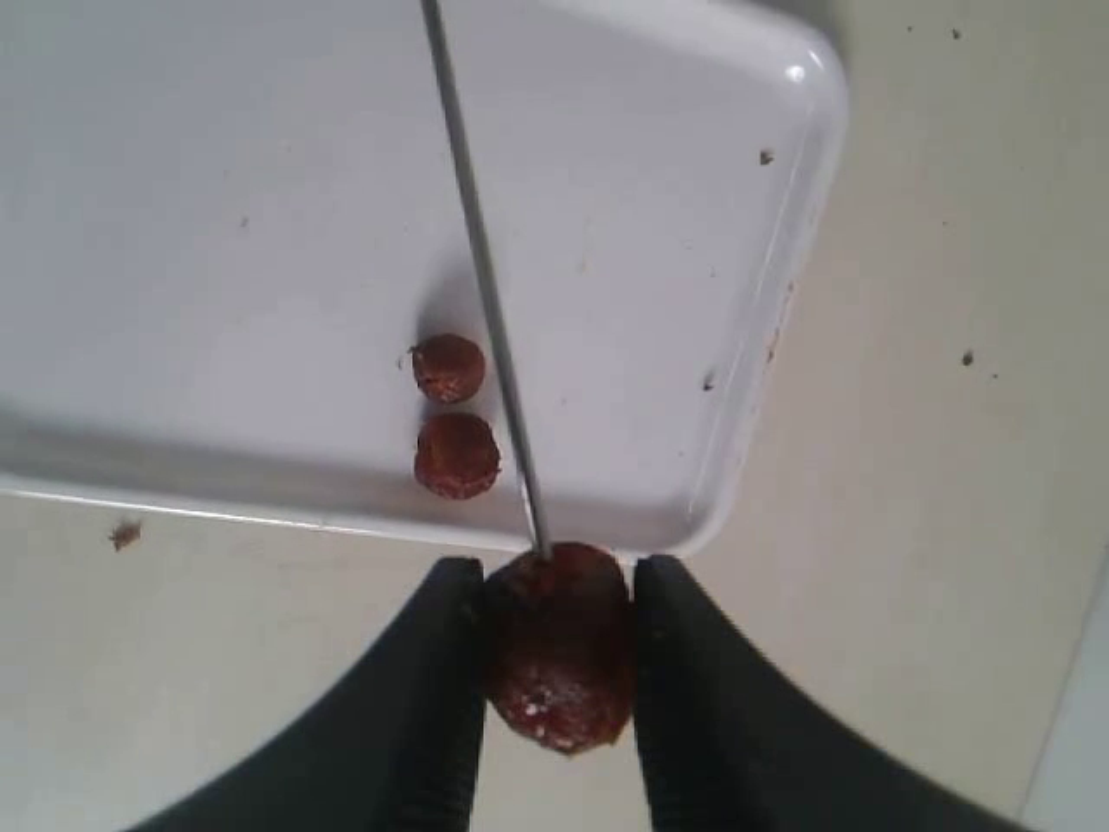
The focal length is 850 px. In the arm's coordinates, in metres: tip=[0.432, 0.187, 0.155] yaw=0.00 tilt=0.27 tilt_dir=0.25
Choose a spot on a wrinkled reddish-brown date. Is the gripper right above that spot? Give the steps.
Wrinkled reddish-brown date: pixel (558, 647)
Spot straight below the gripper: (562, 622)
Error right in the picture ≈ -0.003 m
Error up in the picture ≈ 0.002 m
Picture right, in the arm's axes = (cos(yaw), sin(yaw)) = (cos(0.00), sin(0.00)) = (1.000, 0.000)
Picture up, in the arm's axes = (-sin(yaw), cos(yaw)) = (0.000, 1.000)
Move = error right × picture right + error up × picture up = -0.003 × (1.000, 0.000) + 0.002 × (0.000, 1.000) = (-0.003, 0.002) m
Target = tip + move = (0.432, 0.187) + (-0.003, 0.002) = (0.429, 0.189) m
Length of the move = √((-0.003)² + 0.002²) = 0.004 m
Lined up (within 0.02 m)? 0.004 < 0.02, so yes
